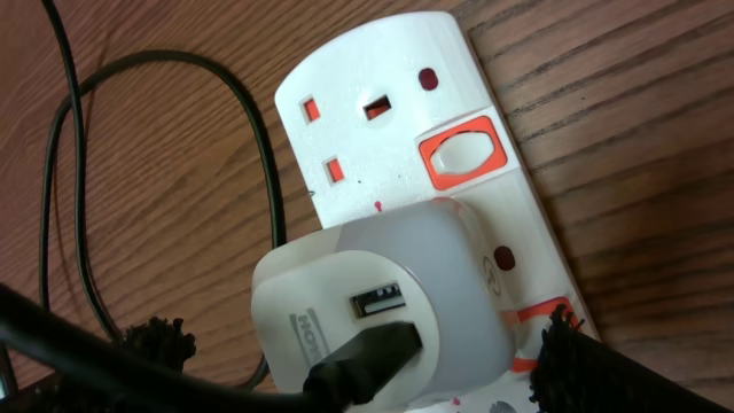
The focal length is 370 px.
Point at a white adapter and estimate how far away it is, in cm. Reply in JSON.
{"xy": [393, 267], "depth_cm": 7.9}
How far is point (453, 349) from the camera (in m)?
0.077
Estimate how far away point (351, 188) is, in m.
0.120
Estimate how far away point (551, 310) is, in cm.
10.0
